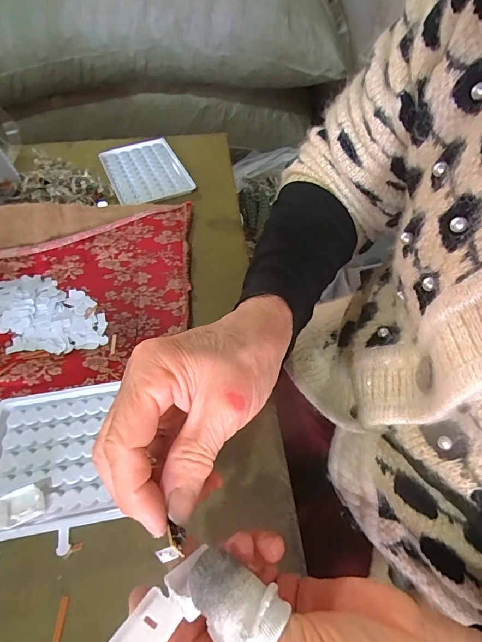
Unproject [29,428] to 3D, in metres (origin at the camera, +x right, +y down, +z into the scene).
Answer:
(-0.156, 0.079, 0.276)

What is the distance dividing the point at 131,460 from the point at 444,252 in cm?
18.6

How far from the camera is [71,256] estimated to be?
37.8 cm

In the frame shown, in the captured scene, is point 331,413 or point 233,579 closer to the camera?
point 233,579

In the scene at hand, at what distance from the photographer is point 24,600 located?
9.13 inches

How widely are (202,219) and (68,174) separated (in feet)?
0.52

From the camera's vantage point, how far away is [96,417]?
11.09 inches

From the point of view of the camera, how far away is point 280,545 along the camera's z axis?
0.18m

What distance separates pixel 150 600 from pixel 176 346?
0.11 metres

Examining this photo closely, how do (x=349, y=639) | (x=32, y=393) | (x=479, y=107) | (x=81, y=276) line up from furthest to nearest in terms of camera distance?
(x=81, y=276)
(x=32, y=393)
(x=479, y=107)
(x=349, y=639)

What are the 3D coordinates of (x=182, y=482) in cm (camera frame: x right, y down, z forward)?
(-2.8, 7.5, 17.6)

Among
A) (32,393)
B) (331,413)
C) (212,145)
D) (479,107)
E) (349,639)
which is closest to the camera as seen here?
(349,639)

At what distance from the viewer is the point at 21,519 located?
240mm

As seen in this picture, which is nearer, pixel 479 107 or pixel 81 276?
pixel 479 107

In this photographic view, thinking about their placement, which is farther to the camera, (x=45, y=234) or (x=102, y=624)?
(x=45, y=234)

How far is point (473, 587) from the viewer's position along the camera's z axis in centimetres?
25.0

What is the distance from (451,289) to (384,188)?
0.14 meters

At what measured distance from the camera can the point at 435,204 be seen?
0.21m

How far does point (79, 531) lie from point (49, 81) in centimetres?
113.5

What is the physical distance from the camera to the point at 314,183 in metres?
0.33

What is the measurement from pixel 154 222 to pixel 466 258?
1.027 feet

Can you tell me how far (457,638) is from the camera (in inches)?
6.55

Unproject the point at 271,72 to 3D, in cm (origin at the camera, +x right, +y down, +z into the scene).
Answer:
(9.0, -73.8, 109.6)
